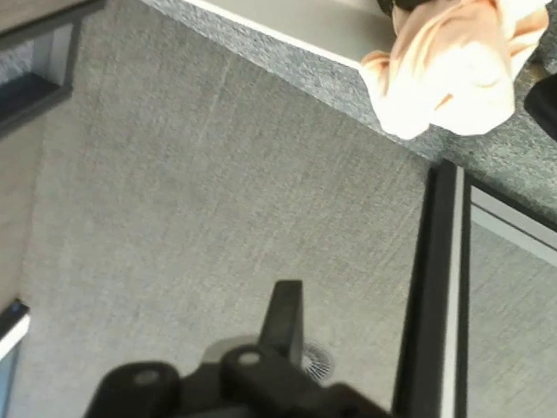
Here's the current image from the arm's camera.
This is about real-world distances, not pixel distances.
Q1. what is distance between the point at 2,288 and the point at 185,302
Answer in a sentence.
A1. The distance is about 2.3 feet.

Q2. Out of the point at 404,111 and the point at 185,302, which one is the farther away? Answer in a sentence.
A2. The point at 185,302 is the farther one.

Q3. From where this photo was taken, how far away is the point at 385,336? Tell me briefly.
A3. About 6.1 feet.

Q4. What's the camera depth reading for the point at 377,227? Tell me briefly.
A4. About 5.4 feet.

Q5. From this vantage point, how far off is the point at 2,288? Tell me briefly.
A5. Close to 7.3 feet.

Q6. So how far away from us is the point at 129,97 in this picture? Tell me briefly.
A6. Estimated at 5.4 feet.

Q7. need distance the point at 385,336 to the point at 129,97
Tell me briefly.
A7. About 3.5 feet apart.

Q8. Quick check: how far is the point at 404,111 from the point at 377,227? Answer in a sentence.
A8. They're about 3.6 feet apart.

